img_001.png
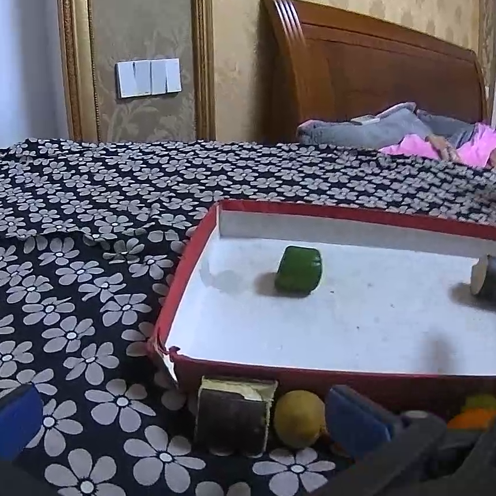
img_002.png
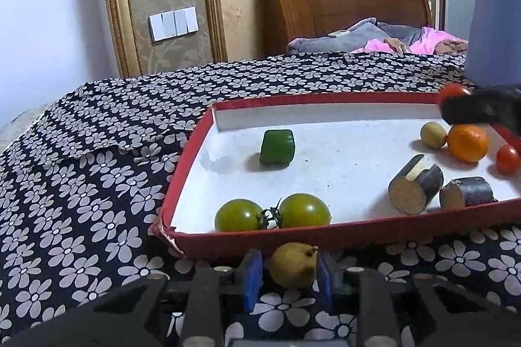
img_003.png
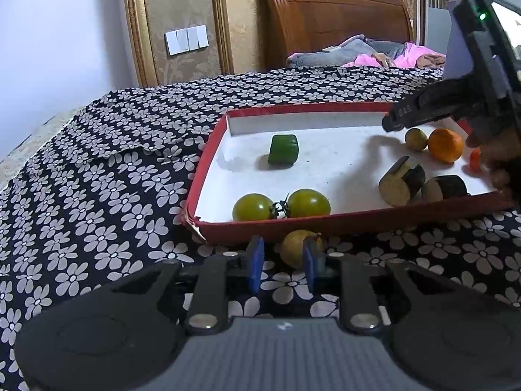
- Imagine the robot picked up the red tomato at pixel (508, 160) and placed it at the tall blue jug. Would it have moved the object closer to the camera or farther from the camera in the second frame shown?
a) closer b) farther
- b)
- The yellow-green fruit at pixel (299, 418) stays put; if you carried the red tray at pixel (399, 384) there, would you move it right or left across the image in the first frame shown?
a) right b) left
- b)
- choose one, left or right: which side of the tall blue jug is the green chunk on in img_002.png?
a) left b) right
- a)
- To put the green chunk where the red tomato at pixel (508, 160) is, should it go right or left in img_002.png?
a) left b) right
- b)
